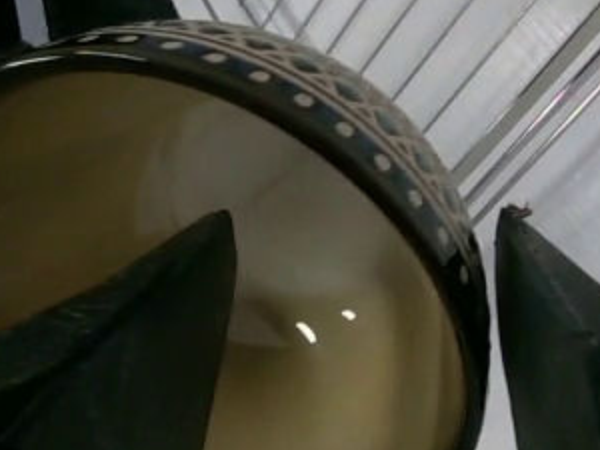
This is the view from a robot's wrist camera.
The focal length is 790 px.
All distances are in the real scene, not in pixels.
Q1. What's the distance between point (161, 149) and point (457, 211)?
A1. 0.062 m

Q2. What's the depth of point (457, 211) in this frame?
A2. 0.126 m

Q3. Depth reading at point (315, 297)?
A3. 0.168 m

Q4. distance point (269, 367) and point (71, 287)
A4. 0.045 m

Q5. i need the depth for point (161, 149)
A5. 0.157 m

